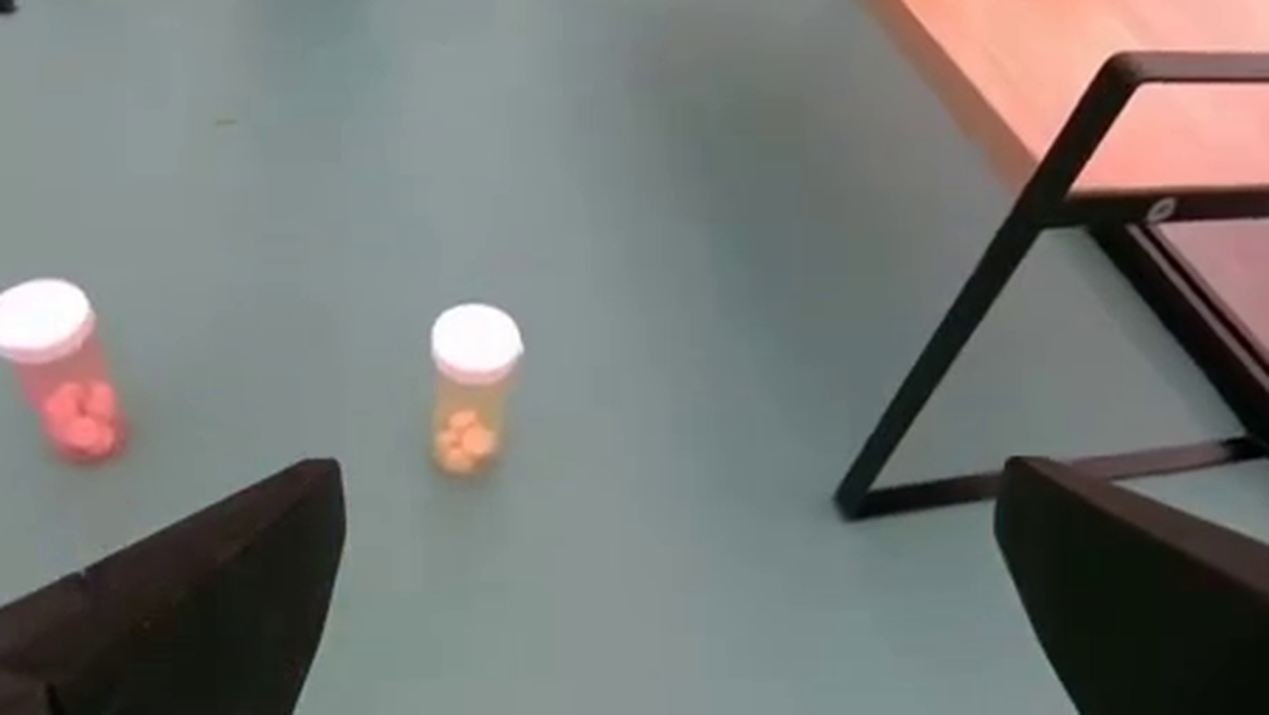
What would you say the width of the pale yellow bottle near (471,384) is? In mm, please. approximately 22 millimetres
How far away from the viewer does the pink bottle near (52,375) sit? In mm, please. approximately 254 millimetres
